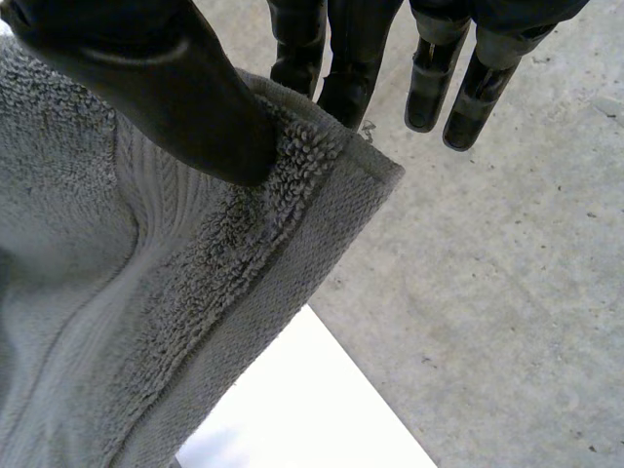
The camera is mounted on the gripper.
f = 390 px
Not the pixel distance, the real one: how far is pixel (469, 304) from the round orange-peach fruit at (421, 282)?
I can't answer that: there isn't a round orange-peach fruit in the photo.
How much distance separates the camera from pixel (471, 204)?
63.0 centimetres
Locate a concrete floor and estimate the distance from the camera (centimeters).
(508, 293), 60.4 centimetres
